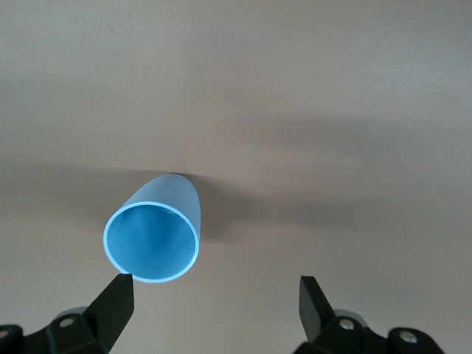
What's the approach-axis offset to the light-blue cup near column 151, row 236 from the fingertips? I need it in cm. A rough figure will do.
Roughly 14 centimetres ahead of the tips.
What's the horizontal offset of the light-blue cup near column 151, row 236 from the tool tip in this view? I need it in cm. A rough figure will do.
Around 8 centimetres to the left.
